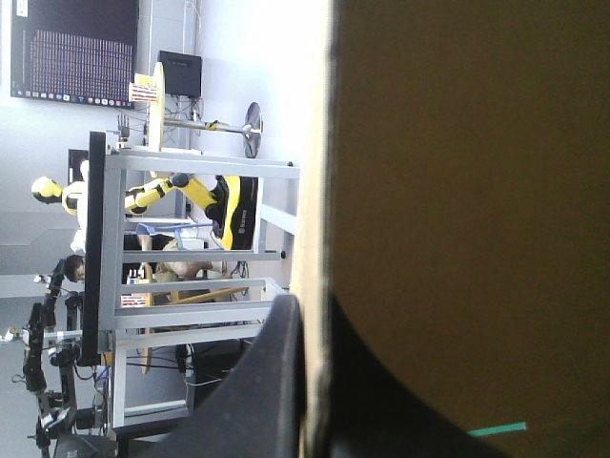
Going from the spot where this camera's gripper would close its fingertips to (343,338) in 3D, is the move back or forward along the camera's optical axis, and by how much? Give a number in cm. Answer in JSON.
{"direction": "back", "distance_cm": 2.8}

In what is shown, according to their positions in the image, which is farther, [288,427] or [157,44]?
[157,44]

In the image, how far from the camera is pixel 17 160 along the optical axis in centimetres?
522.1

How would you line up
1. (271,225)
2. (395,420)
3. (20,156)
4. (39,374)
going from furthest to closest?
1. (20,156)
2. (271,225)
3. (39,374)
4. (395,420)

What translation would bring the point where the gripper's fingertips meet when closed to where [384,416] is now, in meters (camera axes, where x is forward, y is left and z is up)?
(-0.053, -0.010, 0.002)

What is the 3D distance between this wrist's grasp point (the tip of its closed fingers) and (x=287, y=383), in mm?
42

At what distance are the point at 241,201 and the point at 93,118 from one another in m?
2.954

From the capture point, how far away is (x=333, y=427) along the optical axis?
0.066 m

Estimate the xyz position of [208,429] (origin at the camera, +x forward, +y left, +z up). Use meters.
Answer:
(0.065, 0.013, -0.031)

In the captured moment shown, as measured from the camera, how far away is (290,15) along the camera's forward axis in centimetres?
321.2

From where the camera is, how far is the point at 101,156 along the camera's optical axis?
151.6cm

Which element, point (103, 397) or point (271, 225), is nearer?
point (103, 397)

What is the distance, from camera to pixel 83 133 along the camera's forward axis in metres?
5.488

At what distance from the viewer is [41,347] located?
1872mm

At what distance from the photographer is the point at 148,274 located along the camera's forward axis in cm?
365.3

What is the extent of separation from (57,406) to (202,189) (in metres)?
1.991

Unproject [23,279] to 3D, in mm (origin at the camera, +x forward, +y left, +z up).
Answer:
(5047, 2943, -778)

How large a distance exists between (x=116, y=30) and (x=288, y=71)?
131.74 inches

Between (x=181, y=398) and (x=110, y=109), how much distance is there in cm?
404.8

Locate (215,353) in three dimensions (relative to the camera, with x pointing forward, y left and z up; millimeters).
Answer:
(2400, 433, -750)

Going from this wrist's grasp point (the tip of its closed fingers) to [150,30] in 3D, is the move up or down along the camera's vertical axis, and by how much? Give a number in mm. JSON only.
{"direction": "up", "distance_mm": 2151}

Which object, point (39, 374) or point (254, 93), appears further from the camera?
point (254, 93)

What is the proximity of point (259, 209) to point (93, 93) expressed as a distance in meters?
3.382

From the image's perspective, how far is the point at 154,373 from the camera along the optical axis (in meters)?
2.569

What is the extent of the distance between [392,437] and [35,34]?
6.221m

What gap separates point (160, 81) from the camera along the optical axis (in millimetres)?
3380

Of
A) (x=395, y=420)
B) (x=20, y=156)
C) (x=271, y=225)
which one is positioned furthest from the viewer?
(x=20, y=156)
